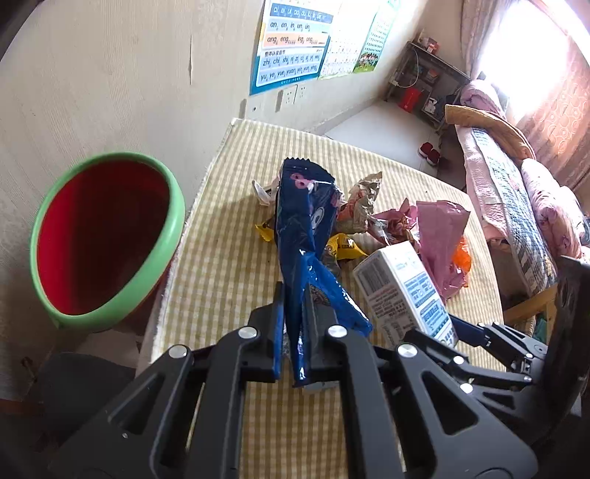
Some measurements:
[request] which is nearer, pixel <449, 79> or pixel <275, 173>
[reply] pixel <275, 173>
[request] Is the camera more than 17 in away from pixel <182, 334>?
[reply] no
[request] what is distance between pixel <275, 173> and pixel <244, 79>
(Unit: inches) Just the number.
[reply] 14.8
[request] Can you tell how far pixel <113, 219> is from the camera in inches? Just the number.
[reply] 12.1
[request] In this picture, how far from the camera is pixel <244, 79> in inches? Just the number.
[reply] 19.2
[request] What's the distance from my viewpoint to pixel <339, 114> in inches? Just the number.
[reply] 48.1
